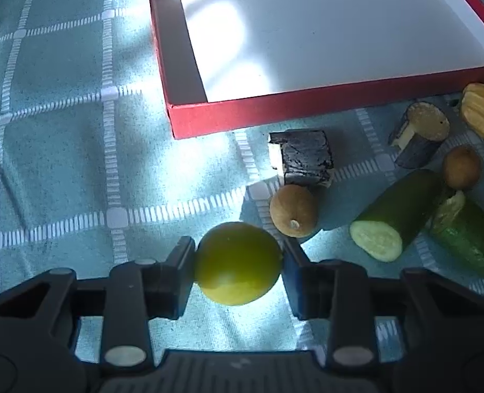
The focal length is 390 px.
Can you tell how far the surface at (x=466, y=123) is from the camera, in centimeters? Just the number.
27

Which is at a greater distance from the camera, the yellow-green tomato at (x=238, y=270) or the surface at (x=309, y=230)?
surface at (x=309, y=230)

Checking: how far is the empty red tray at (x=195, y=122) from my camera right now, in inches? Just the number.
9

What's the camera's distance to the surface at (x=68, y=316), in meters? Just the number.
0.08

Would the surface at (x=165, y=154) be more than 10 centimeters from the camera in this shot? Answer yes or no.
Yes

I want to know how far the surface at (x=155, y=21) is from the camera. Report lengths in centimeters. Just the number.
28

